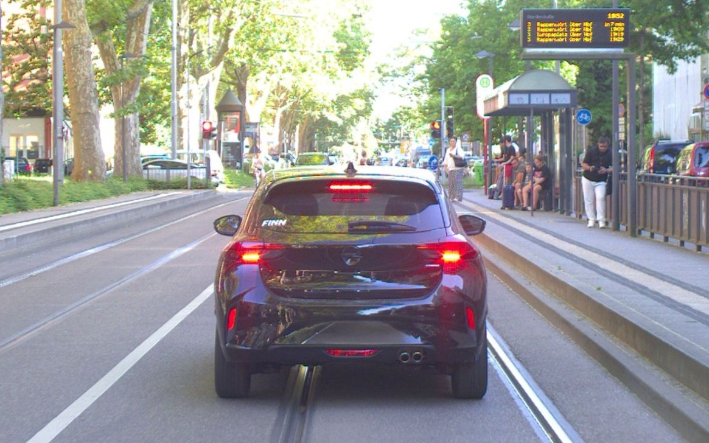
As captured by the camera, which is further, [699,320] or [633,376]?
[699,320]

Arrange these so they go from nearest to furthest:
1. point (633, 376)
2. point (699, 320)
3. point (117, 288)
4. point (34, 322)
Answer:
point (633, 376) → point (699, 320) → point (34, 322) → point (117, 288)

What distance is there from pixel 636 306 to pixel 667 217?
601 inches

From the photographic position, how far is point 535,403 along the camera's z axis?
42.5ft

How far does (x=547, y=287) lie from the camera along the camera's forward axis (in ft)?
71.5

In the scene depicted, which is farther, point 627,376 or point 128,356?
point 128,356

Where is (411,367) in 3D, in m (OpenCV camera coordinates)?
(0.33, 0.84, 12.19)

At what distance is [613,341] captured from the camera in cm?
1545

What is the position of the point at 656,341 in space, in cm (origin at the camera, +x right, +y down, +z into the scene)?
(208, 82, 1438)

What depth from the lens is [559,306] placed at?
1954 cm

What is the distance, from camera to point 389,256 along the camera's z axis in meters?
12.2

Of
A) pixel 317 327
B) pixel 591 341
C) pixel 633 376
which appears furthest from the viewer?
pixel 591 341

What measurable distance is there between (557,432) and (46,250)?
66.9ft

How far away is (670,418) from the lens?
39.1ft

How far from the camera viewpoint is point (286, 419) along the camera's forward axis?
12.1 meters

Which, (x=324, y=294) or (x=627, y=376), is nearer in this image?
(x=324, y=294)

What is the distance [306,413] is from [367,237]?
112cm

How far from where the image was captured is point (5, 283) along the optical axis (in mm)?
24691

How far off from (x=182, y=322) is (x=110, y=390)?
530 cm

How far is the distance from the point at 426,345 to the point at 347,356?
0.46m

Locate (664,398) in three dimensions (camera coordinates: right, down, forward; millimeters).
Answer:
(1860, 1056, 12542)

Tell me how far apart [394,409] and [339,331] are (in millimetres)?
757

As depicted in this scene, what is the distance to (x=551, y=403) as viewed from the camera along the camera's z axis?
13025 millimetres
